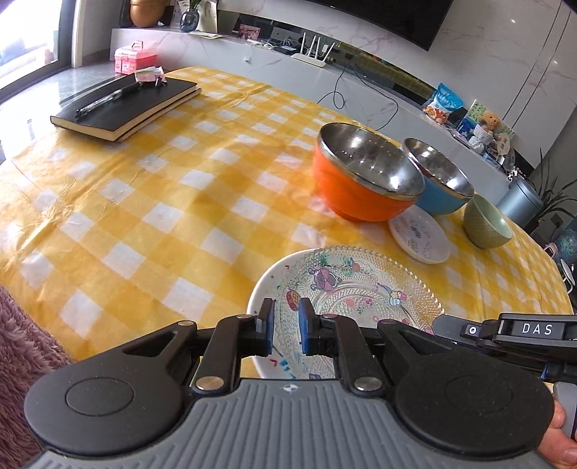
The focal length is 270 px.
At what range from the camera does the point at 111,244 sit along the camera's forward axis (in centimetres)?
18.2

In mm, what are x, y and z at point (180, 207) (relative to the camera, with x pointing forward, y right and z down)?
(226, -97, -30)

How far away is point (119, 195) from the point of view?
214 millimetres

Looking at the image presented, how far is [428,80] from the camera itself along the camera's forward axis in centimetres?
128.6

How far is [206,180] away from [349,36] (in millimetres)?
1620

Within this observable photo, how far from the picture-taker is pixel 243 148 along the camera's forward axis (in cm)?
31.6

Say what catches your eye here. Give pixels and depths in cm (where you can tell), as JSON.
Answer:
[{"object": "pink box", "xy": [135, 58], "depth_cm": 119.4}, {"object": "yellow checked tablecloth", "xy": [162, 202], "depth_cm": 22.4}, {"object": "green bowl", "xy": [487, 224], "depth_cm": 31.0}, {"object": "clear glass plate", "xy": [361, 289]}, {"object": "blue bowl", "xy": [440, 184], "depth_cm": 28.4}, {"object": "orange steel-lined bowl", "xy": [364, 188], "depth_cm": 22.4}]

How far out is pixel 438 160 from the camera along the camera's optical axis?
357 mm

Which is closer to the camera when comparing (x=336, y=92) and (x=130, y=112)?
(x=130, y=112)

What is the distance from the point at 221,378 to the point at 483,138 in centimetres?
185.1

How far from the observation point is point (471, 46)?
39.70 inches

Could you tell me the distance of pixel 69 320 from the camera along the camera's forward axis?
133 millimetres

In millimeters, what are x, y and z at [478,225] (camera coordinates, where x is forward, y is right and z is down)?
(324, 279, -23)

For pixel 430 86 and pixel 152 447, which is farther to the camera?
pixel 430 86

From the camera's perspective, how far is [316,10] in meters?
1.188

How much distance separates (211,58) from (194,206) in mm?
1620

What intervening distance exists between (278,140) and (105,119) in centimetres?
23.6

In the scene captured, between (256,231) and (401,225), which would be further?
(401,225)
